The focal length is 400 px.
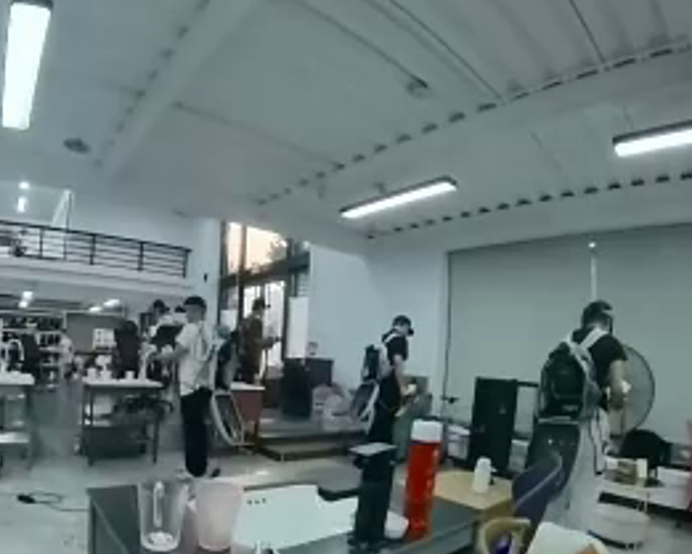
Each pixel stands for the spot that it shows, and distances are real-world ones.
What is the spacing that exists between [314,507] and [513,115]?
111.58 inches

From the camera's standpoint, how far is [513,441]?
398.9 cm

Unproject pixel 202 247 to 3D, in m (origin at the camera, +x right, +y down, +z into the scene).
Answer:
(-1.898, -0.451, 5.320)

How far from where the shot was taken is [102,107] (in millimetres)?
2602

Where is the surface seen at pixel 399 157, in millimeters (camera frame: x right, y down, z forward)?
(454, -973, 3519)

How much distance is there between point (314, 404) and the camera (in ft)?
17.192

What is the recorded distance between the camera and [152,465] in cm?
297.9

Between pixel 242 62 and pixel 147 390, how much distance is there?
277.4 cm

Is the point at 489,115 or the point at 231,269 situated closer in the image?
the point at 489,115

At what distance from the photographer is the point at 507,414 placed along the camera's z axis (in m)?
3.745

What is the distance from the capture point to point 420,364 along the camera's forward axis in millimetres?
5095

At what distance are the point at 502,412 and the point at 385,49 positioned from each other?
310.1 centimetres

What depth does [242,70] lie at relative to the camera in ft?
8.242

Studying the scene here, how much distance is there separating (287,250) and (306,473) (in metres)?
4.646

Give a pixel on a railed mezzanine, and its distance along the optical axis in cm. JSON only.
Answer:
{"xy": [70, 255], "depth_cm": 402.6}

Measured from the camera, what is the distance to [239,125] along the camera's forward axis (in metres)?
3.142

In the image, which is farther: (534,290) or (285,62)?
(534,290)

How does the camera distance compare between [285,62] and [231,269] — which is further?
[231,269]
